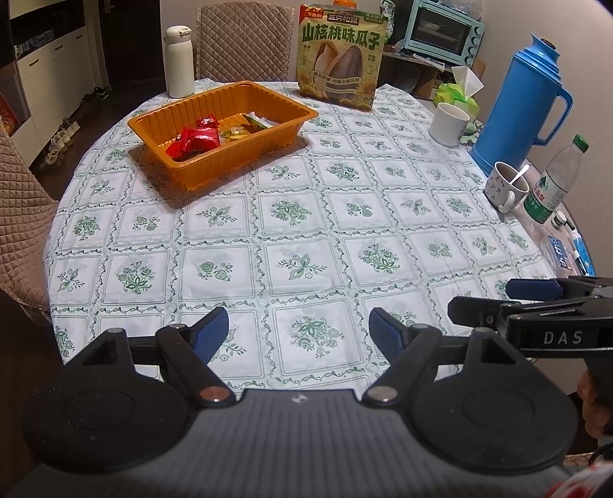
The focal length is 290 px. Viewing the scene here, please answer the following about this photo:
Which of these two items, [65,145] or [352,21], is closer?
[352,21]

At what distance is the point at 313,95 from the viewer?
0.631 meters

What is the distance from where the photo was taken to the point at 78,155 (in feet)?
5.224

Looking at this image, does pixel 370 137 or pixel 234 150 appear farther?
pixel 370 137

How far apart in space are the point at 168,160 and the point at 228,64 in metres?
1.039

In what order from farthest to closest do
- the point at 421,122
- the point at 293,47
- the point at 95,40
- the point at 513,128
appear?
the point at 95,40 → the point at 293,47 → the point at 421,122 → the point at 513,128

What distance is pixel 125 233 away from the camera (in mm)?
333

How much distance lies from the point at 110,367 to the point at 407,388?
7.9cm

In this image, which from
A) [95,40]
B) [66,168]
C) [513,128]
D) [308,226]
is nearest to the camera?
[308,226]

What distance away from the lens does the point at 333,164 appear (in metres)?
0.465

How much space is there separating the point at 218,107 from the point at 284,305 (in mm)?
423

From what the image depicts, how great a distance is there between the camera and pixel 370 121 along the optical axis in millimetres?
595

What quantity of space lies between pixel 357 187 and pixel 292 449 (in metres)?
0.423

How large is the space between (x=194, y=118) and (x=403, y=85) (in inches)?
49.20

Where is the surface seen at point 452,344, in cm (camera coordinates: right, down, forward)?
(5.4, 3.6, 8.6)

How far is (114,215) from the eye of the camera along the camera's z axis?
1.149 feet

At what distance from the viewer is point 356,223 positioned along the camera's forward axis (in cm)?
38.8

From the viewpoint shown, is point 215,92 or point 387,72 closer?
point 215,92

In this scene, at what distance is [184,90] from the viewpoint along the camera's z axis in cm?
59.1

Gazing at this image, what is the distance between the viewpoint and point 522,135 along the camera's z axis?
0.431 meters

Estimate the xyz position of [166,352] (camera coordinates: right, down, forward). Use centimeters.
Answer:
(-4.1, 3.4, 7.7)

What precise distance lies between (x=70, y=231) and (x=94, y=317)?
0.526 ft

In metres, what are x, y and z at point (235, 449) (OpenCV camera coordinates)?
(-0.012, 0.039, 0.043)
